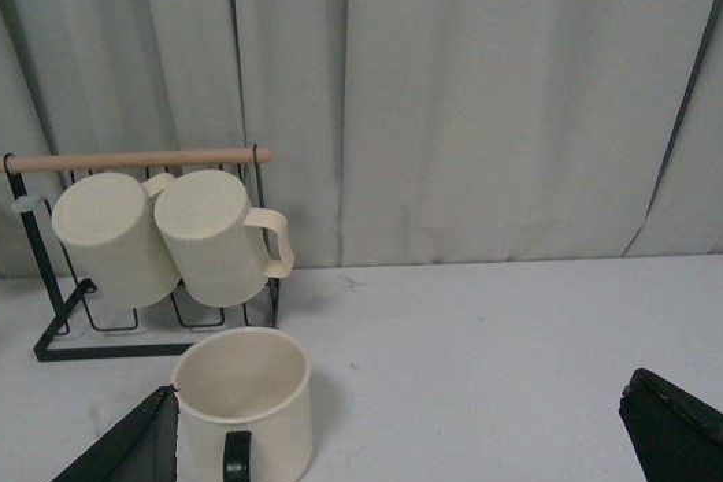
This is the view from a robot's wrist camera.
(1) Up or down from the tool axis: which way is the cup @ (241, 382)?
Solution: down
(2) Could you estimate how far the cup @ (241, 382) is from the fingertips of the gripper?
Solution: 13.9 in
